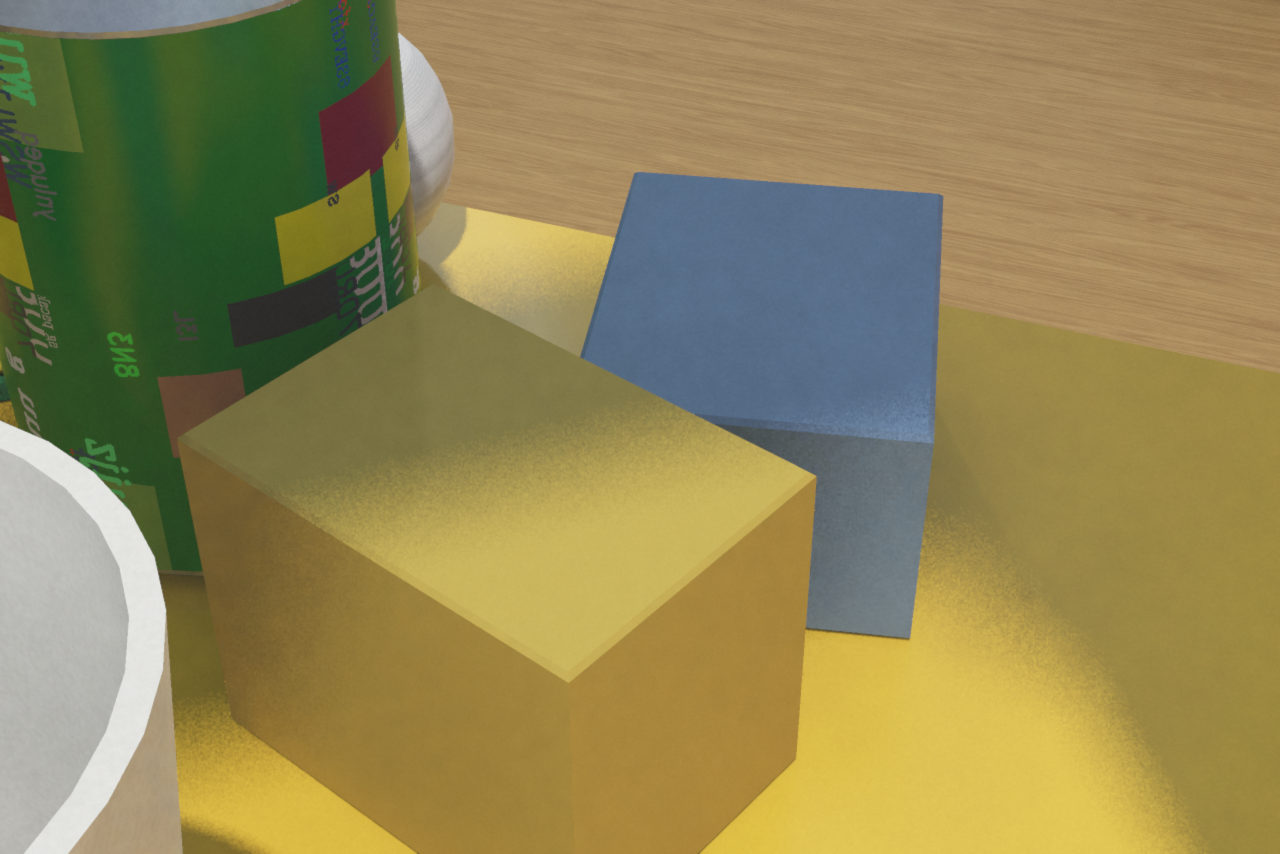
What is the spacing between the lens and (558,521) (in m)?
0.249

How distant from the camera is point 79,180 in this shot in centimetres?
27.4

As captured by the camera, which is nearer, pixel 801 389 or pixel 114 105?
pixel 114 105

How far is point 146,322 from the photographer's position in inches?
11.39

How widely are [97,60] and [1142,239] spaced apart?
5.657 feet

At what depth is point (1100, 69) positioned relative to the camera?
2168 millimetres

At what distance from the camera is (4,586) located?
18.3 centimetres

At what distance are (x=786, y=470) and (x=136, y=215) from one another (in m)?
0.104

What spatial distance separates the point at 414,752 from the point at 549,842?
26mm

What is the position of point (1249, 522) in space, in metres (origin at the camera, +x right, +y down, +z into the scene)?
(0.110, 0.017, 0.338)

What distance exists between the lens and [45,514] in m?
0.173

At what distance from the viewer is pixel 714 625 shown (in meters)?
0.252

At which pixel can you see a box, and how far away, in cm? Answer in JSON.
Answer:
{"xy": [503, 589], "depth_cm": 23.9}

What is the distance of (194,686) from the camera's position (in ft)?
1.007

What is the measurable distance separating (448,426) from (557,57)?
197.9 centimetres

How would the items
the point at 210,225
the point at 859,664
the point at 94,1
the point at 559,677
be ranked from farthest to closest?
the point at 859,664
the point at 210,225
the point at 94,1
the point at 559,677

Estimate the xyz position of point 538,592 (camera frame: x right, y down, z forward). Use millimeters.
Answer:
(-13, 21, 239)

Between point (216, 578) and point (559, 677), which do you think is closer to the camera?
point (559, 677)
